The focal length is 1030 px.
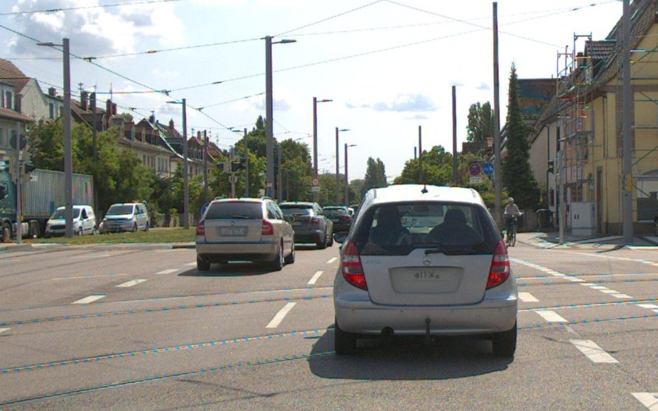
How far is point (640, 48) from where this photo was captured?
43.7m

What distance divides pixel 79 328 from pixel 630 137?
99.1ft

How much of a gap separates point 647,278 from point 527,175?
46.7 m

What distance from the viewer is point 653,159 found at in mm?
43632

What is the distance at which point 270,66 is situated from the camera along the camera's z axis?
1872 inches

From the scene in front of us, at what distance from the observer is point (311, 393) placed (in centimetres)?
795

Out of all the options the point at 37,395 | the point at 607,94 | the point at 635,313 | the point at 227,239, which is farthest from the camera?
the point at 607,94

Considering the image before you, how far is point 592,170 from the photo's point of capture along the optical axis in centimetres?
4739

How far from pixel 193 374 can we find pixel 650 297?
8.96m

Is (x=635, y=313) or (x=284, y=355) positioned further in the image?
(x=635, y=313)

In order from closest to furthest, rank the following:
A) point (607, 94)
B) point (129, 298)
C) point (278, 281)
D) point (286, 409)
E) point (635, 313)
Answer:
point (286, 409) → point (635, 313) → point (129, 298) → point (278, 281) → point (607, 94)

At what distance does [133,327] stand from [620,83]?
3525 cm

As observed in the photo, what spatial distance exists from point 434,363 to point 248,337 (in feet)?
9.07

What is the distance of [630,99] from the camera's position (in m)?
38.6

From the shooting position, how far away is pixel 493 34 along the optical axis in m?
49.9

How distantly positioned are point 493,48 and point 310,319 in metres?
38.8

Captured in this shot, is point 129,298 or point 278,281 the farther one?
point 278,281

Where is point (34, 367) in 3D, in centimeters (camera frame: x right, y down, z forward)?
(-264, 139, 957)

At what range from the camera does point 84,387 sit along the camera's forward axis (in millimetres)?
8346

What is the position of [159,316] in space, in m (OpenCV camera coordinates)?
(-2.17, 1.36, 13.48)

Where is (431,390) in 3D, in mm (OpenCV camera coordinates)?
(807, 1394, 8117)

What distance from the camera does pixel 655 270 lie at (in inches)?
841

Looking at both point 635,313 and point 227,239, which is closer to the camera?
point 635,313
